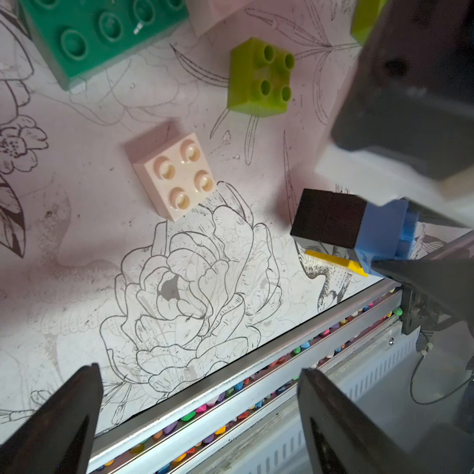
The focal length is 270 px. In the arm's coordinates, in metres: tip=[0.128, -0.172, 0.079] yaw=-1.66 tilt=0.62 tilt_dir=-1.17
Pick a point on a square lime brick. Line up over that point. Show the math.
Square lime brick: at (260, 63)
Spot straight below the gripper: (137, 303)
Offset right in the picture: about 0.066 m
Offset up in the picture: about 0.124 m
Picture right, in the arm's axes = (cos(yaw), sin(yaw)) = (cos(-1.66), sin(-1.66)) = (-0.089, -0.996)
Picture up, in the arm's axes = (-sin(yaw), cos(yaw)) = (0.996, -0.089)
Move = offset right * picture right + offset up * picture up = 0.066 * (-0.089, -0.996) + 0.124 * (0.996, -0.089) = (0.118, -0.077) m
New position = tip + move = (0.128, -0.172) + (0.118, -0.077) = (0.246, -0.249) m
Distance to move = sqrt(0.118^2 + (-0.077)^2) = 0.141 m
Lined up before moving (within 0.02 m)? 0.141 >= 0.02, so no
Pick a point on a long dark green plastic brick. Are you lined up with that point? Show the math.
Long dark green plastic brick: at (86, 35)
Spot straight below the gripper: (137, 303)
Offset right in the picture: about -0.022 m
Offset up in the picture: about 0.118 m
Picture right, in the arm's axes = (cos(yaw), sin(yaw)) = (cos(-1.66), sin(-1.66)) = (-0.089, -0.996)
Picture up, in the arm's axes = (-sin(yaw), cos(yaw)) = (0.996, -0.089)
Move = offset right * picture right + offset up * picture up = -0.022 * (-0.089, -0.996) + 0.118 * (0.996, -0.089) = (0.119, 0.011) m
New position = tip + move = (0.128, -0.172) + (0.119, 0.011) = (0.247, -0.161) m
Distance to move = sqrt(0.119^2 + 0.011^2) = 0.120 m
Lined up (within 0.02 m)? 0.120 >= 0.02, so no
